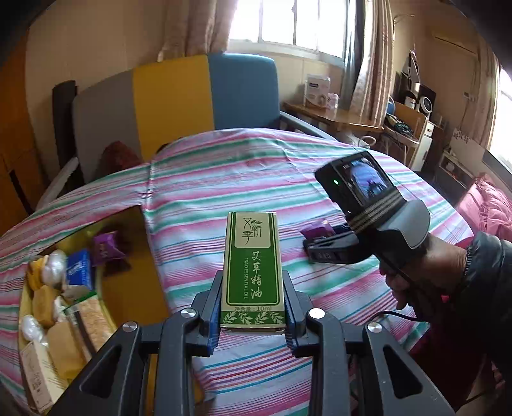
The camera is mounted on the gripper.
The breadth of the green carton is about 30 mm.
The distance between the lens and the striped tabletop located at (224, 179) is 423 mm.
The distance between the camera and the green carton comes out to 98 mm.
